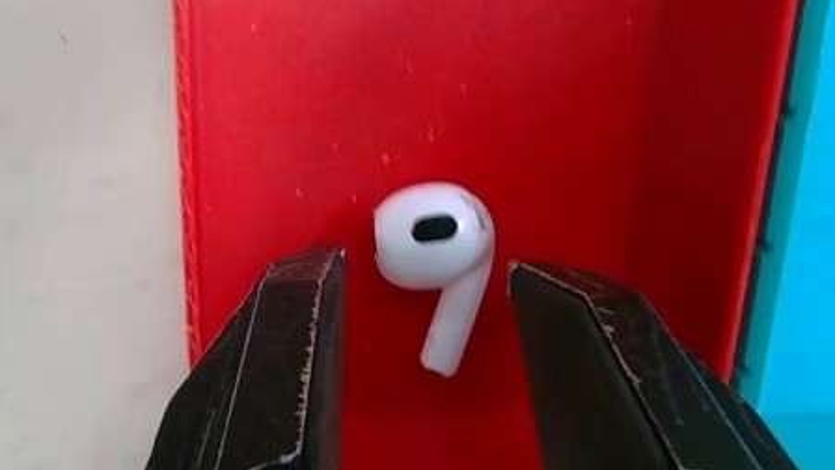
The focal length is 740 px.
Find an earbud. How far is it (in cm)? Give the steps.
Location: (433, 228)
Edge pixels: (434, 183), (434, 372)
Apparent size = 372 − 183 = 189 px
Physical size ≈ 2.9 cm
Distance = focal length × physical size ÷ apparent size = 740 × 2.9 ÷ 189 = 11.4 cm
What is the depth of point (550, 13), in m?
0.106
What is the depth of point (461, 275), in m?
0.108
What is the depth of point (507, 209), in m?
0.113
